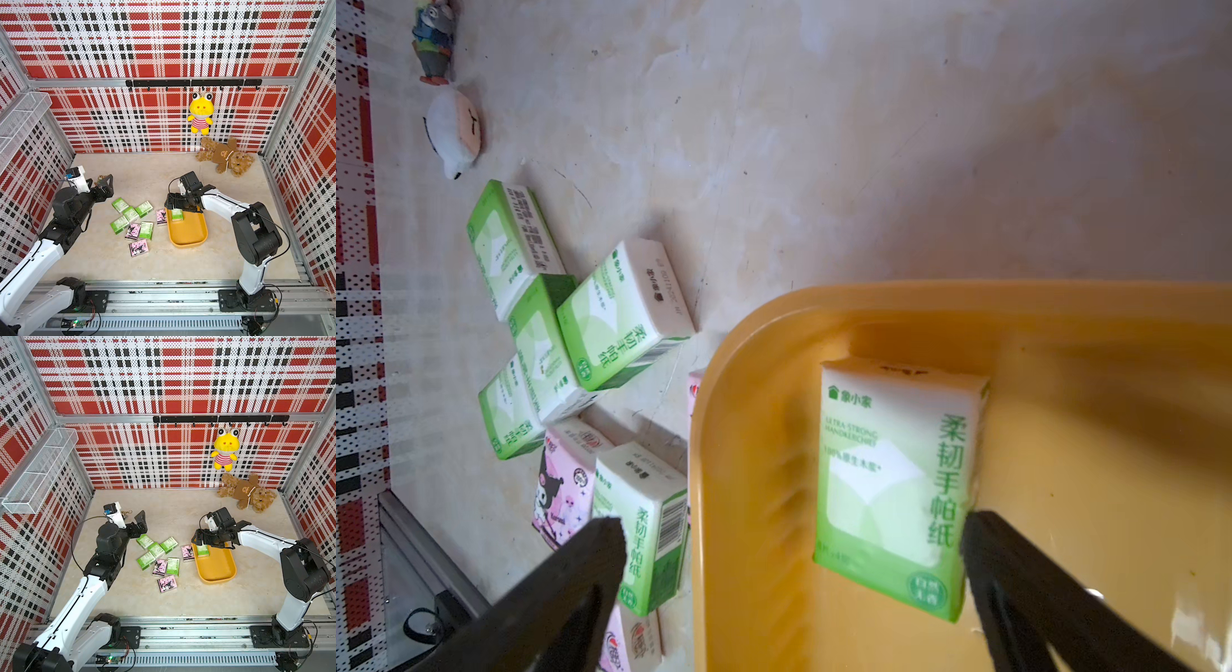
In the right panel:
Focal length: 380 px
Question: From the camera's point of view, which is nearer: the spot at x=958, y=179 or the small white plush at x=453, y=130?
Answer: The spot at x=958, y=179.

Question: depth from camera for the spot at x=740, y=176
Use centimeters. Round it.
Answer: About 18 cm.

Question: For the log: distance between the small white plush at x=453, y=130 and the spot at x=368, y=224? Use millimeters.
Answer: About 327 mm.

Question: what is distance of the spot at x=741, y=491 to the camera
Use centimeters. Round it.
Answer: About 14 cm.

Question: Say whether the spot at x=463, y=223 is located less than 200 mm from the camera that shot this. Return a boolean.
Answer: False

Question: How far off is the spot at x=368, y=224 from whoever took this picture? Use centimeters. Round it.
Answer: About 47 cm.

